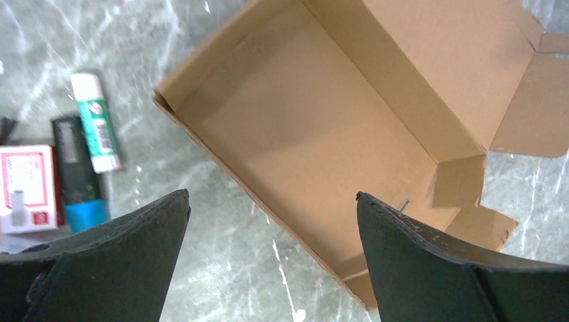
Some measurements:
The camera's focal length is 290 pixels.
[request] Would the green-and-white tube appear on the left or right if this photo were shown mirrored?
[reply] Right
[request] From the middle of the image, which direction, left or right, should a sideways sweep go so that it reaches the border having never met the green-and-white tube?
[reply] Right
